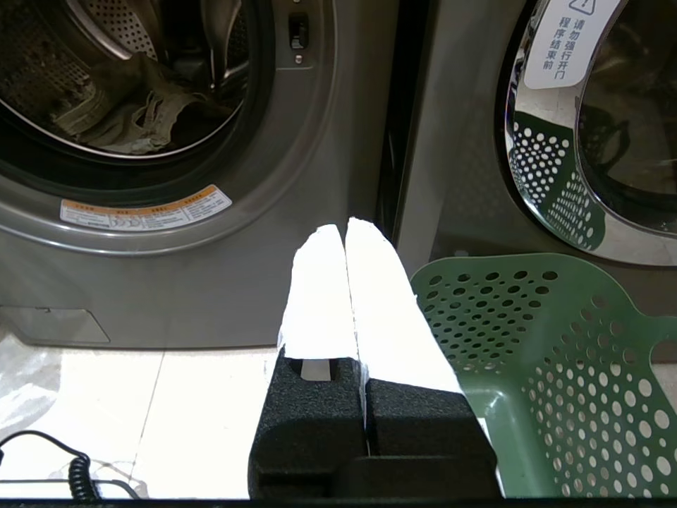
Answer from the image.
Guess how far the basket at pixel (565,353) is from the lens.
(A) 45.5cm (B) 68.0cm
(B)
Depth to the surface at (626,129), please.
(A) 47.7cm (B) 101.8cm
(A)
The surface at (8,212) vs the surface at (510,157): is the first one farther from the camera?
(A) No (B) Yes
(B)
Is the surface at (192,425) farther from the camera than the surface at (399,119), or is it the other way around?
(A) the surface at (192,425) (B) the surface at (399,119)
(A)
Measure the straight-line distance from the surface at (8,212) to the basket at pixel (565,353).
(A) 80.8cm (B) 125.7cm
(A)
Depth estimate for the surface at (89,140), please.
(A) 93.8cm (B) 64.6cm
(B)
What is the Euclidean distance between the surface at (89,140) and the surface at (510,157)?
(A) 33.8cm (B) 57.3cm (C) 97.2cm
(B)
